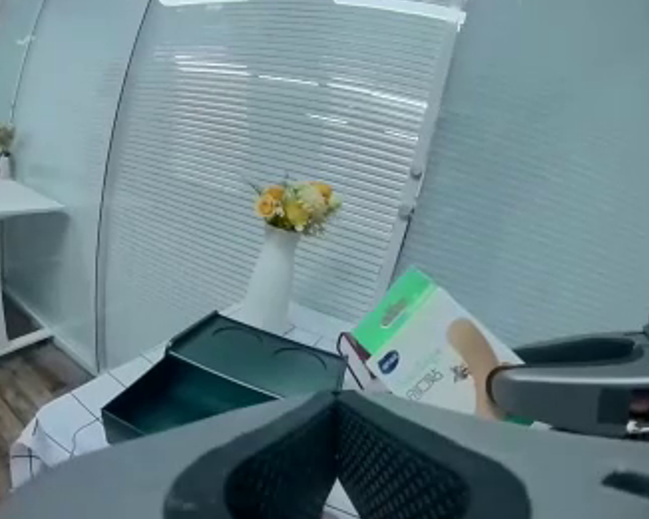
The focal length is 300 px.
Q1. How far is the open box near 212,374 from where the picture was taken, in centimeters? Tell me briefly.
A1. The distance between the lens and the open box near 212,374 is 37.3 centimeters.

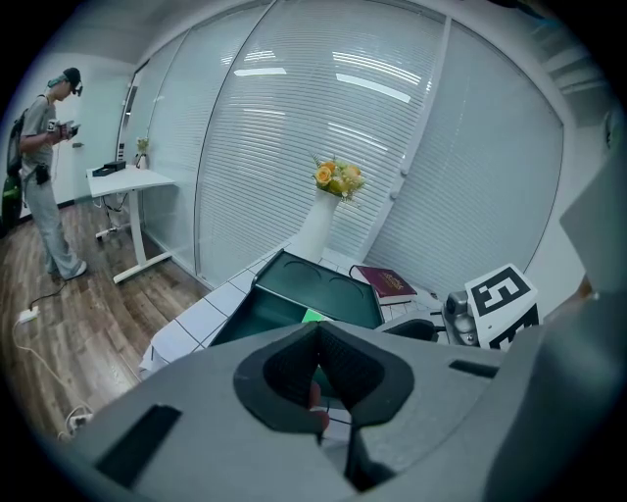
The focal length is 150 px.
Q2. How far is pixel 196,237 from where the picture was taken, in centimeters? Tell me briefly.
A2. The distance between the lens and pixel 196,237 is 94.0 centimeters.

